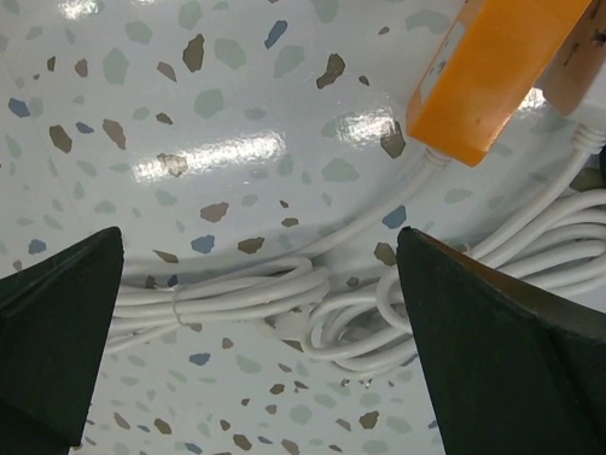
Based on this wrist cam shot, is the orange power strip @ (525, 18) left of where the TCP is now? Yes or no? no
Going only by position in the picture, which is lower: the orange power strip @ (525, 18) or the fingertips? In the picture, the fingertips appear lower than the orange power strip @ (525, 18).
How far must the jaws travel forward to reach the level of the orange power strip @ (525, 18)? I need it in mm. It's 69 mm.
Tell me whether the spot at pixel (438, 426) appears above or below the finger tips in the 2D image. The spot at pixel (438, 426) appears below the finger tips in the 2D image.
